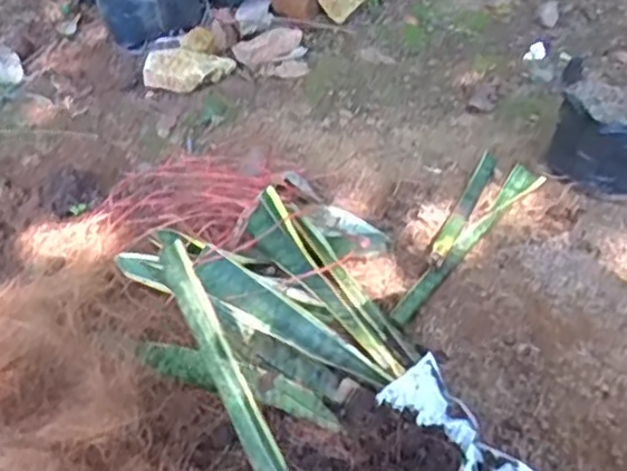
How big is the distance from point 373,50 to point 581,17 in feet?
1.139

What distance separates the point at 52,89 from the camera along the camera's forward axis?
119.6 cm

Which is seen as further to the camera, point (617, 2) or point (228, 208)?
point (617, 2)

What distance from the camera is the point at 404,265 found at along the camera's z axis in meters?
0.852

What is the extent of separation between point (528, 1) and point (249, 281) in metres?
0.722

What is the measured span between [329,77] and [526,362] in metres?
0.581

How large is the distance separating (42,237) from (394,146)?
1.631 ft

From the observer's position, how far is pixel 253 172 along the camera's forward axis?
1.007 metres

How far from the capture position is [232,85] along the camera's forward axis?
114.6 cm

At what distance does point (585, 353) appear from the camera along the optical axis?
2.534 feet

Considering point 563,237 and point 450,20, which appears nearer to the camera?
point 563,237

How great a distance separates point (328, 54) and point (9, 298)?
0.649 metres

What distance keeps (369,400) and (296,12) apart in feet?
2.400

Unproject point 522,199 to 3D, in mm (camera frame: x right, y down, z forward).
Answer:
(267, -47, 929)

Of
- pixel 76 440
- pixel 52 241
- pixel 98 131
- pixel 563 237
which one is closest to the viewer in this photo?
pixel 76 440

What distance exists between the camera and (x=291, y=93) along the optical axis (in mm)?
1136

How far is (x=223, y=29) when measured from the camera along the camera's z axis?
4.111ft

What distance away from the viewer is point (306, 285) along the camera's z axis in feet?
2.651

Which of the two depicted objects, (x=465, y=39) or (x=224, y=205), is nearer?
(x=224, y=205)

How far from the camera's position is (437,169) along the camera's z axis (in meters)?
0.960

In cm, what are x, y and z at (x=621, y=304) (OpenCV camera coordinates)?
(33.9, 7.5, 81.1)

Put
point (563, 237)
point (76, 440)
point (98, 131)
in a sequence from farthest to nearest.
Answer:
point (98, 131) → point (563, 237) → point (76, 440)

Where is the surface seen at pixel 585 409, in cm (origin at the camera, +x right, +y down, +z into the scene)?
(26.6, 16.9, 72.9)
